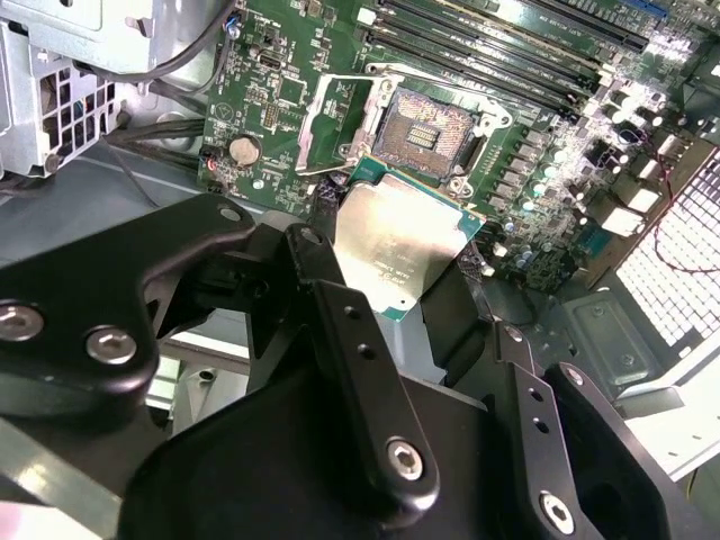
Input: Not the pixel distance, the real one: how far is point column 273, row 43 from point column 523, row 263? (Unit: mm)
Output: 243 millimeters.
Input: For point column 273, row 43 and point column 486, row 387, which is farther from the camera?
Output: Point column 273, row 43.
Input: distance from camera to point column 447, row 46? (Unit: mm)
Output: 269 millimeters.
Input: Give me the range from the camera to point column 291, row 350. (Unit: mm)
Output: 93 millimeters.
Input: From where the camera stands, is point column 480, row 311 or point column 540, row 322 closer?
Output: Point column 480, row 311.
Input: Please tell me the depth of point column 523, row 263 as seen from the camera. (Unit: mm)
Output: 355 millimeters.
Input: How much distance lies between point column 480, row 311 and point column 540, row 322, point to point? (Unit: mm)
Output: 234 millimeters.
